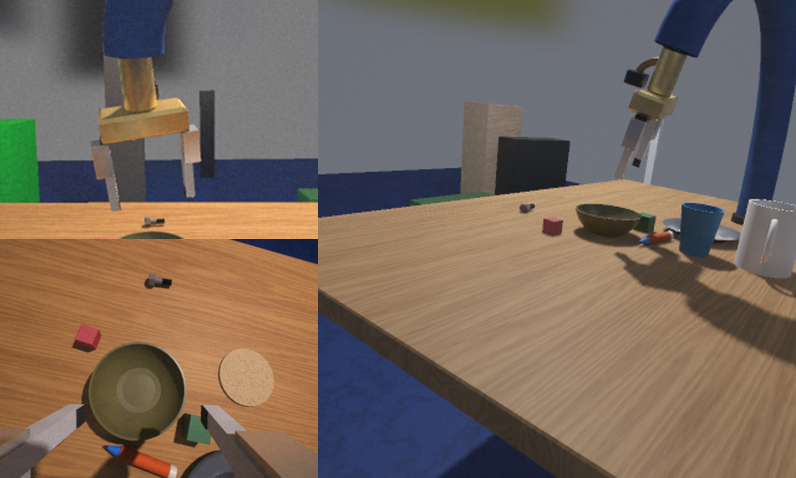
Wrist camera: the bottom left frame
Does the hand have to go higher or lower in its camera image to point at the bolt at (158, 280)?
up

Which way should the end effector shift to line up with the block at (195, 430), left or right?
right

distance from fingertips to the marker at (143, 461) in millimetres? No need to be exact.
130 mm

